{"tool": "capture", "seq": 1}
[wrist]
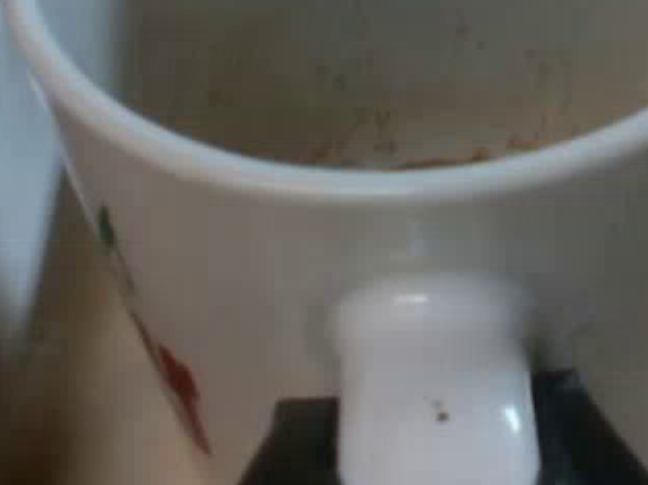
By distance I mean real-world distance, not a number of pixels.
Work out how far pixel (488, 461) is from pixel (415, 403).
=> 0.8 centimetres
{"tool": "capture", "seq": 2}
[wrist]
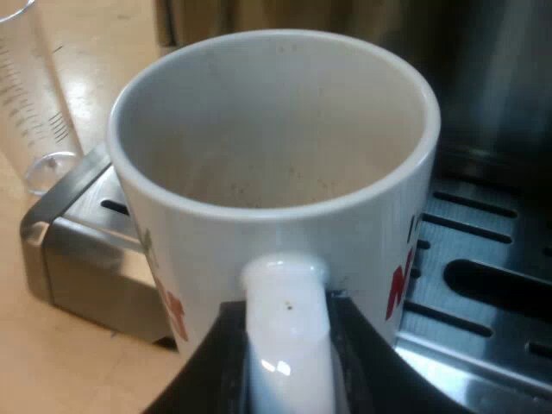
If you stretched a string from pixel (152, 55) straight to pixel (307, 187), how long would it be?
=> 31.1 centimetres
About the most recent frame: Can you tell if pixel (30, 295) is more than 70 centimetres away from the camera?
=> nope
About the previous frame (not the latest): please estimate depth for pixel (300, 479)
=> 9.1 centimetres
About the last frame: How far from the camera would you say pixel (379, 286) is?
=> 13.8 centimetres
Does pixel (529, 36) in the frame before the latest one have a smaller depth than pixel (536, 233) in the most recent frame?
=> yep
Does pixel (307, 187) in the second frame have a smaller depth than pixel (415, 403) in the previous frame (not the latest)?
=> nope
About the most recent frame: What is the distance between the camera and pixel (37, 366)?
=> 25.2 centimetres
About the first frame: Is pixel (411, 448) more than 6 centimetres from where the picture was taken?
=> yep
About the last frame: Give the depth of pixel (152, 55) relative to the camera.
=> 44.4 centimetres
